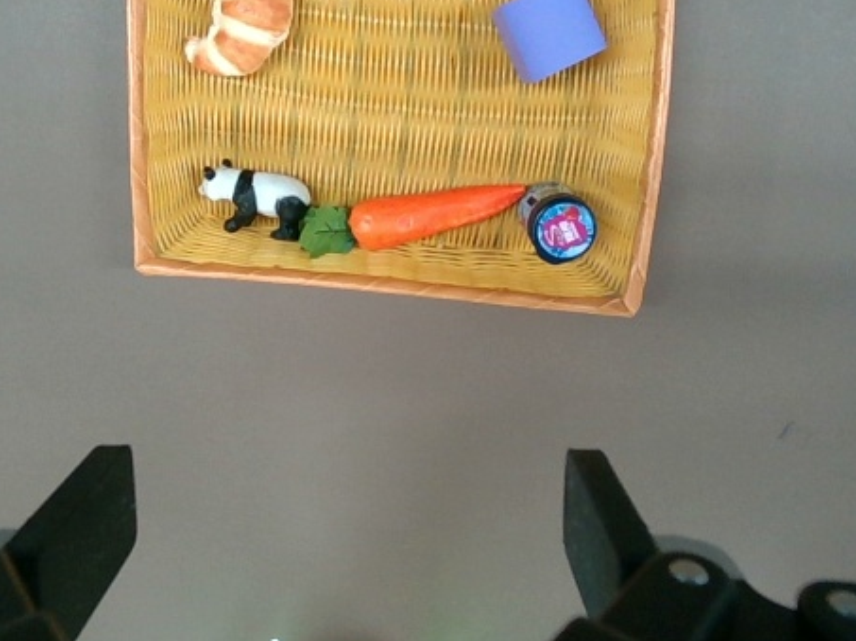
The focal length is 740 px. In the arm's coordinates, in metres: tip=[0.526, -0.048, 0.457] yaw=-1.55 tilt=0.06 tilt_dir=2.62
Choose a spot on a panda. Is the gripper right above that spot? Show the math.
Panda: at (278, 197)
Where the gripper would land: (399, 218)
Offset right in the image ≈ -0.096 m
Offset up in the image ≈ 0.019 m
Image right, in the arm's axes = (cos(yaw), sin(yaw)) = (cos(-1.55), sin(-1.55)) = (0.021, -1.000)
Image up, in the arm's axes = (-sin(yaw), cos(yaw)) = (1.000, 0.021)
Move = offset right × image right + offset up × image up = -0.096 × (0.021, -1.000) + 0.019 × (1.000, 0.021) = (0.017, 0.096) m
Target = tip + move = (0.526, -0.048) + (0.017, 0.096) = (0.543, 0.048) m
Distance to move = √(0.017² + 0.096²) = 0.097 m
Lined up (within 0.02 m)? 0.097 ≥ 0.02, so no
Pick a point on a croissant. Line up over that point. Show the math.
Croissant: at (252, 0)
Where the gripper would land: (399, 218)
Offset right in the image ≈ -0.106 m
Offset up in the image ≈ 0.168 m
Image right, in the arm's axes = (cos(yaw), sin(yaw)) = (cos(-1.55), sin(-1.55)) = (0.021, -1.000)
Image up, in the arm's axes = (-sin(yaw), cos(yaw)) = (1.000, 0.021)
Move = offset right × image right + offset up × image up = -0.106 × (0.021, -1.000) + 0.168 × (1.000, 0.021) = (0.166, 0.110) m
Target = tip + move = (0.526, -0.048) + (0.166, 0.110) = (0.692, 0.062) m
Distance to move = √(0.166² + 0.110²) = 0.199 m
Lined up before the move (within 0.02 m)? 0.199 ≥ 0.02, so no
